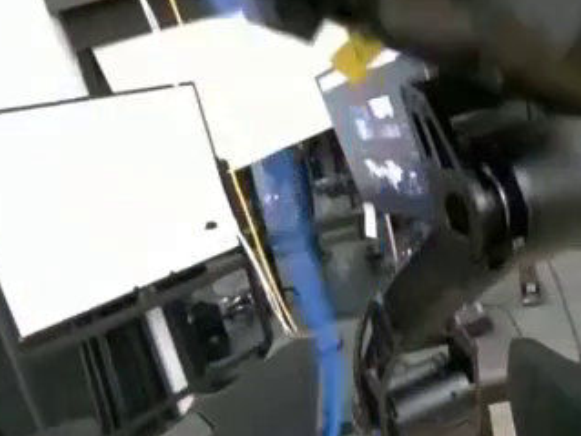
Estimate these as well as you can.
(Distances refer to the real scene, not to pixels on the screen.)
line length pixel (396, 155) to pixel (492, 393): 0.44m
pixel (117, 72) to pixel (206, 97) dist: 0.48m
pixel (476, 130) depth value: 0.23m
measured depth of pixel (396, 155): 1.04m
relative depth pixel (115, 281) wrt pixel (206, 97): -0.49m
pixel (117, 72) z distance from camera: 3.27m
